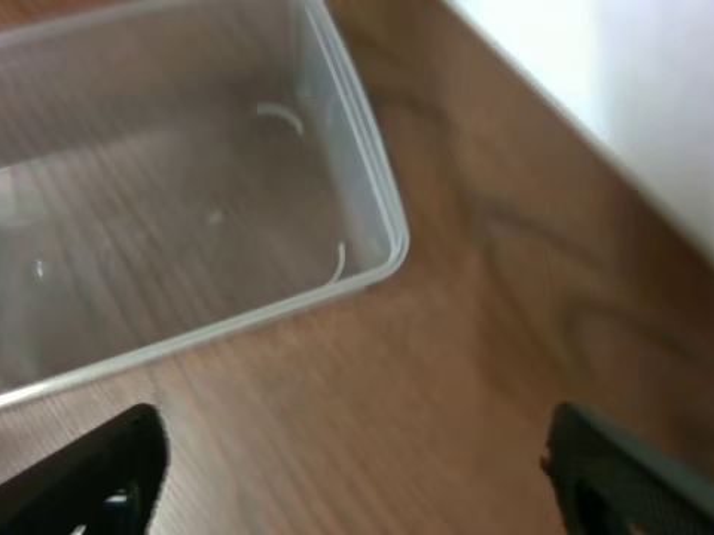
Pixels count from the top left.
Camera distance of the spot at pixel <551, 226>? 342 mm
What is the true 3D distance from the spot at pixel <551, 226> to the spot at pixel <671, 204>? 83 mm
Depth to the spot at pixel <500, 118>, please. 360 mm
